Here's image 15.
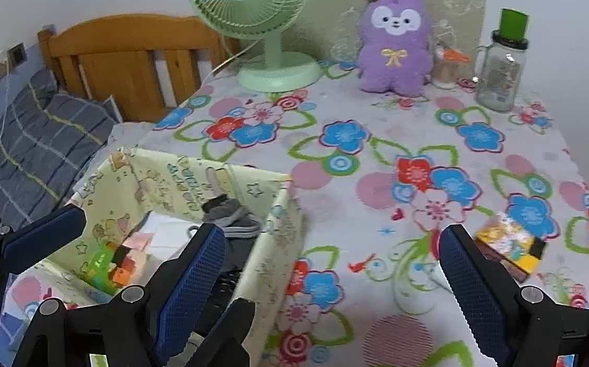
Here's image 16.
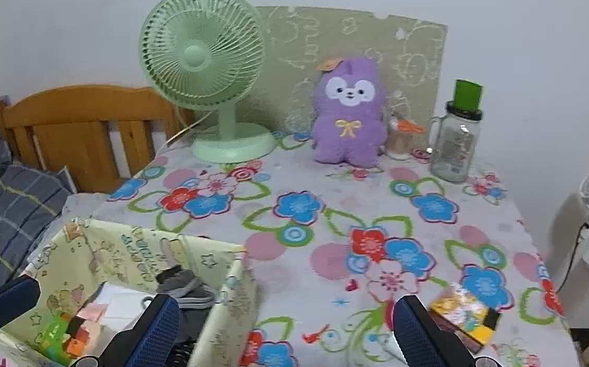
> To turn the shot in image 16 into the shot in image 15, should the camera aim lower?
yes
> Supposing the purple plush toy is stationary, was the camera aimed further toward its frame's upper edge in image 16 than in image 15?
yes
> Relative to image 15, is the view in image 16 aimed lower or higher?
higher
